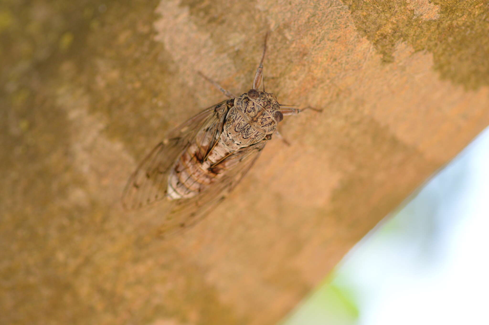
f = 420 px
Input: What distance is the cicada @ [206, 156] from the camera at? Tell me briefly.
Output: Depth: 8.0cm.
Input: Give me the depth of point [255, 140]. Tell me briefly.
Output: Estimated at 7.8cm.
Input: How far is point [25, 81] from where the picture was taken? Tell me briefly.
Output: 7.4cm.
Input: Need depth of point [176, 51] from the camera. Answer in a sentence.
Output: It's about 6.9cm away.
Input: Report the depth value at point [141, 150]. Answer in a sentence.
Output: I'd estimate 7.2cm.
